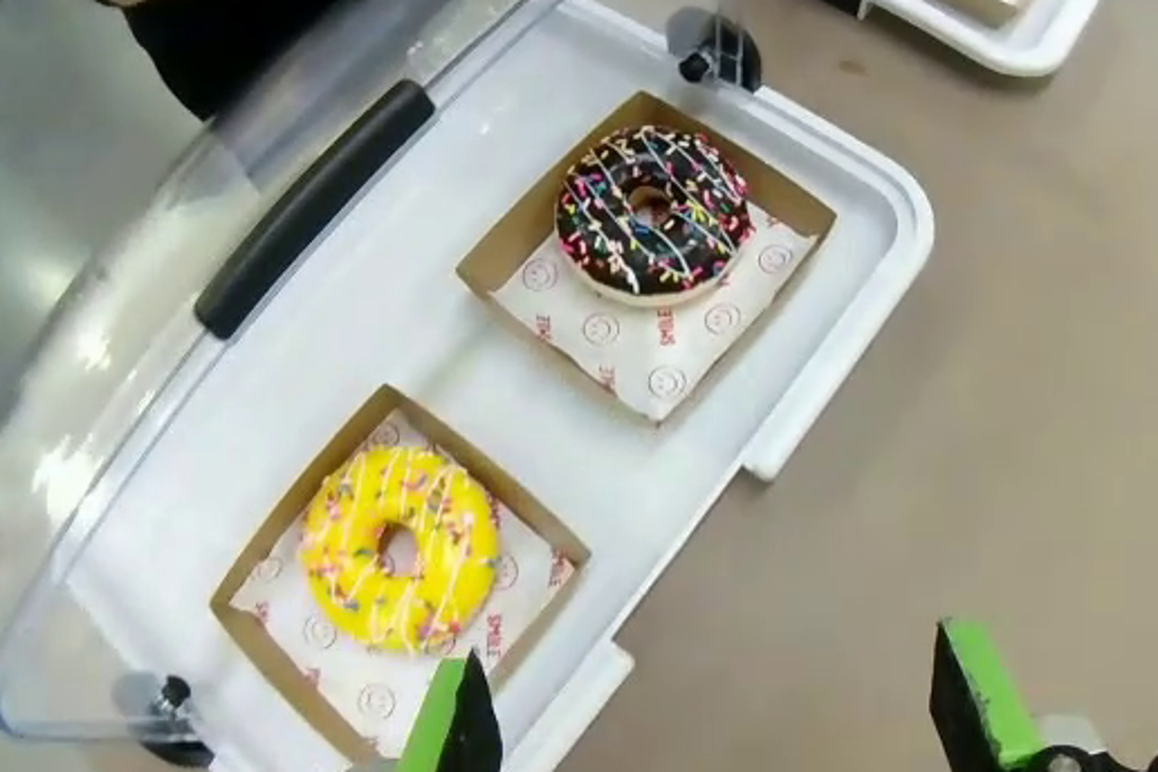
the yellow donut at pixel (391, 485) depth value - 341 millimetres
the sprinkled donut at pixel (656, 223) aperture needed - 90 millimetres
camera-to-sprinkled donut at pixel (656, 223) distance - 376 millimetres
